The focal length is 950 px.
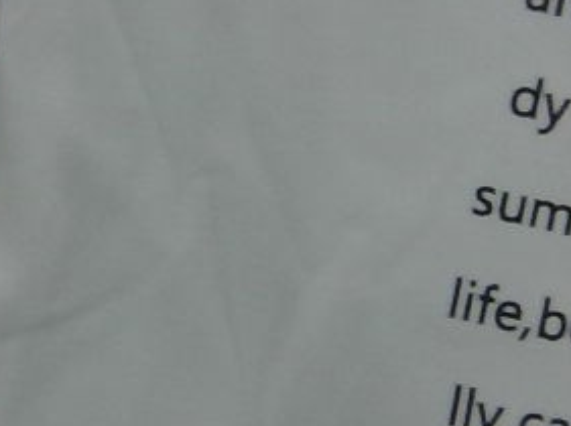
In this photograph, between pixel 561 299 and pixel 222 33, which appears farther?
pixel 561 299

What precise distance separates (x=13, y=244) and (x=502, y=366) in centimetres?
10.6

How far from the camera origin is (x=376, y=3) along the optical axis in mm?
196

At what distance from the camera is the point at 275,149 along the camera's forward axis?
0.642 feet

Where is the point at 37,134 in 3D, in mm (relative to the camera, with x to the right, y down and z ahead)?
(-49, -15, 185)

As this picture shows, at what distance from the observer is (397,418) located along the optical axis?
20.8 centimetres

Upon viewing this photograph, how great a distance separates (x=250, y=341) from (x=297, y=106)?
0.163 feet

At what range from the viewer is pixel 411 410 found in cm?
20.8

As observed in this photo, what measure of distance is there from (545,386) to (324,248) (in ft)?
0.185

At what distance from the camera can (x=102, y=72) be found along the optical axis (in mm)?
186

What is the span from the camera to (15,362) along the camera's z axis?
18.9cm

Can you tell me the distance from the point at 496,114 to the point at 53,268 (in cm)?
9.7

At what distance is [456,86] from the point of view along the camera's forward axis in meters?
0.201

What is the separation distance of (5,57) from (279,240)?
0.067m

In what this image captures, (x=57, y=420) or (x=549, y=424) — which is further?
(x=549, y=424)

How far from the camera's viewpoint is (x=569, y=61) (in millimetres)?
205

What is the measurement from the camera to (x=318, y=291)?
20.1 cm

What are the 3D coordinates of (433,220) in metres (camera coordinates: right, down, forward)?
(0.031, 0.001, 0.204)

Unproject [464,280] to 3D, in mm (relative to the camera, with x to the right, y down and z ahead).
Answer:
(37, 14, 206)

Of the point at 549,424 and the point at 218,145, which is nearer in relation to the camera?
the point at 218,145
